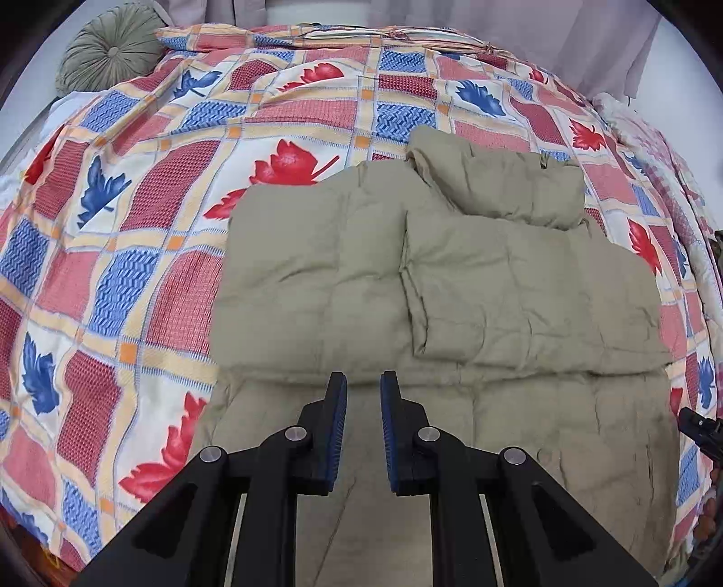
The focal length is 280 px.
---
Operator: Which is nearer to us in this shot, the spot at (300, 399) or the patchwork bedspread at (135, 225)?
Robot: spot at (300, 399)
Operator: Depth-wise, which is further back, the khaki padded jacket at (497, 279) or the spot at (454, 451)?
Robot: khaki padded jacket at (497, 279)
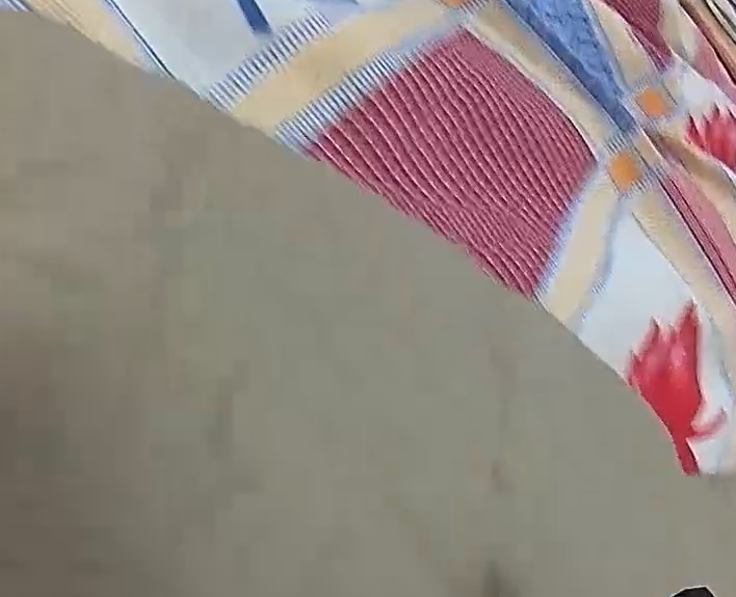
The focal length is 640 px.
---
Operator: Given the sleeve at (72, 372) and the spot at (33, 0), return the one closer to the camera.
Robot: sleeve at (72, 372)
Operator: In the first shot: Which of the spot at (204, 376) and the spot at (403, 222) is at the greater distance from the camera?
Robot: spot at (403, 222)
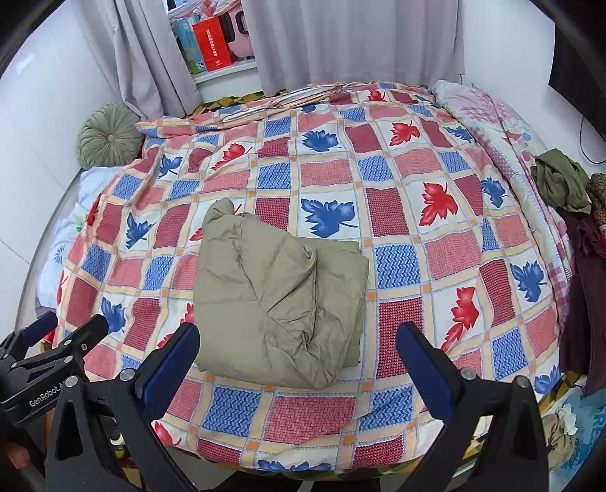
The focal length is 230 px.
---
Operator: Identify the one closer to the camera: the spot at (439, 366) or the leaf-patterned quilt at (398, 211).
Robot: spot at (439, 366)
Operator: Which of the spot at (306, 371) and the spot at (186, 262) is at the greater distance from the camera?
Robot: spot at (186, 262)
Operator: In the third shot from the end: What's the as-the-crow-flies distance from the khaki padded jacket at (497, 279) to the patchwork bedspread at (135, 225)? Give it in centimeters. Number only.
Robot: 39.3
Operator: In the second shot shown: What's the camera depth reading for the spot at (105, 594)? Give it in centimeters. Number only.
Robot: 9.7
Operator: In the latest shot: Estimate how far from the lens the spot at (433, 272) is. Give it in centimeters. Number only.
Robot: 45.2
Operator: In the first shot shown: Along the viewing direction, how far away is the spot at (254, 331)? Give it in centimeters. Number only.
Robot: 19.4
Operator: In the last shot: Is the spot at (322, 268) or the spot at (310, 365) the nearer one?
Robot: spot at (310, 365)
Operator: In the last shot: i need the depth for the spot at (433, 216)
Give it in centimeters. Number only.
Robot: 51.2
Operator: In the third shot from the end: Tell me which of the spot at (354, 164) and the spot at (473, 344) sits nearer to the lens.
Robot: spot at (473, 344)
